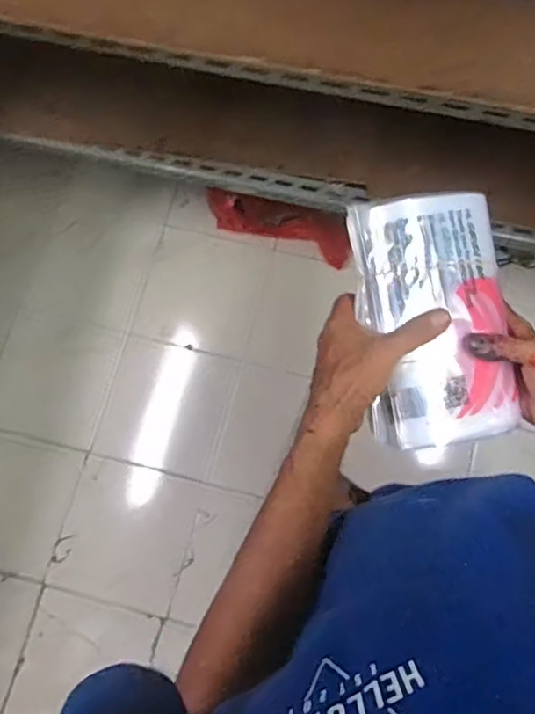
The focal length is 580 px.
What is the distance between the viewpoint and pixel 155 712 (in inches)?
12.35

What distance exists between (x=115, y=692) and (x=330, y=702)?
0.125m

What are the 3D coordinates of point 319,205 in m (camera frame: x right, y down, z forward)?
(0.104, -0.299, 1.111)

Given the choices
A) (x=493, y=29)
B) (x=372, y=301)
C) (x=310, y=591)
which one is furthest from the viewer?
(x=493, y=29)

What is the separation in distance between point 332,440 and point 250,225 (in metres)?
1.113

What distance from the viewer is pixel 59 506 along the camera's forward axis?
4.872 feet

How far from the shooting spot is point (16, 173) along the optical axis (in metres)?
1.546

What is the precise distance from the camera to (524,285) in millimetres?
1391

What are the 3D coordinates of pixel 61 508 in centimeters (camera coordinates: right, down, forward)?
(-46.7, 34.2, 148.3)

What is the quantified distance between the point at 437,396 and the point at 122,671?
289 mm

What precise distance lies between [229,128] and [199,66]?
0.345m

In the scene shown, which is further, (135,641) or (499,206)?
(135,641)

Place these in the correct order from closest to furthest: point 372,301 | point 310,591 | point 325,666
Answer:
point 325,666 → point 310,591 → point 372,301

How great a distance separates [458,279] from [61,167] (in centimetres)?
131.9

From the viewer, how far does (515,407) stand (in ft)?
1.571

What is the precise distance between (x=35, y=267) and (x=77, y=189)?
0.241 metres

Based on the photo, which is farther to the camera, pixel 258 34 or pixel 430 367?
pixel 258 34

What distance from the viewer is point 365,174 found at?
3.454 feet

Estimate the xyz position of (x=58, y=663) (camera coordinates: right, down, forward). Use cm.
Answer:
(-44.5, 66.1, 143.0)

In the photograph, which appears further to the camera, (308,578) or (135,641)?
(135,641)

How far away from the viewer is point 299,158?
104.7 centimetres

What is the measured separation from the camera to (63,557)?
1463mm

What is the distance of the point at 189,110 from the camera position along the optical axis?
1.044m
